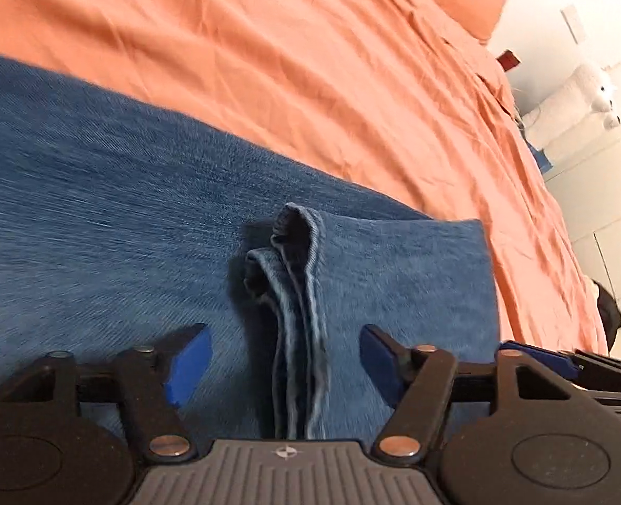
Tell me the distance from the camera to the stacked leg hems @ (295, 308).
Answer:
0.165m.
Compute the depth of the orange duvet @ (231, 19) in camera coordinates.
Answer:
0.246m.
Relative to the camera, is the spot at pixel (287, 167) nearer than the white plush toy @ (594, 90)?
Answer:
Yes.
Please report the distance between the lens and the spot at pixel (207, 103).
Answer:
0.210m.
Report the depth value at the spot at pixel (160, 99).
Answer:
0.187m.
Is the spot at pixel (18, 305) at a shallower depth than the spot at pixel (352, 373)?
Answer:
Yes.
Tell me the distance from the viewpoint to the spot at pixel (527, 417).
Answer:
0.064m.
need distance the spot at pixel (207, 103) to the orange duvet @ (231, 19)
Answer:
0.092m.
